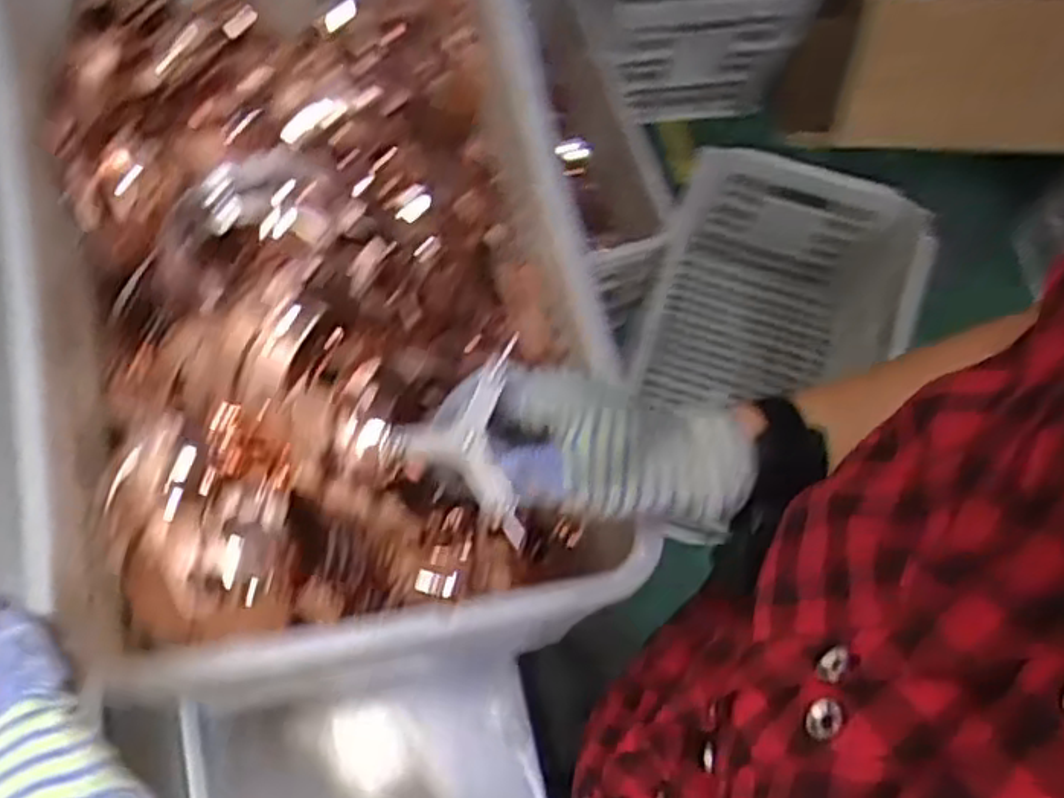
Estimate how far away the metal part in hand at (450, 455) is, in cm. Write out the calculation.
Opposite edges: (507, 345), (518, 550)
Real size ≈ 9.6 cm
Apparent size = √((518 − 507)² + (550 − 345)²) = 205 px
Focal length ≈ 920 px
Distance from the camera = focal length × real size ÷ apparent size = 920 × 9.6 ÷ 205 = 43.1 cm
